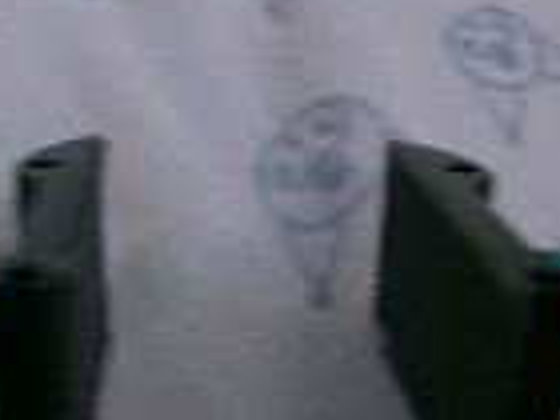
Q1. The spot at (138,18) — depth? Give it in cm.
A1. 12.5 centimetres.

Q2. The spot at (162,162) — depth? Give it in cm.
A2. 10.9 centimetres.

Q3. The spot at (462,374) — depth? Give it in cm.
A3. 8.4 centimetres.

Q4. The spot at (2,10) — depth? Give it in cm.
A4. 11.3 centimetres.

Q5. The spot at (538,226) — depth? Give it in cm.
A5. 13.8 centimetres.

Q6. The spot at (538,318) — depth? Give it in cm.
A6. 7.5 centimetres.

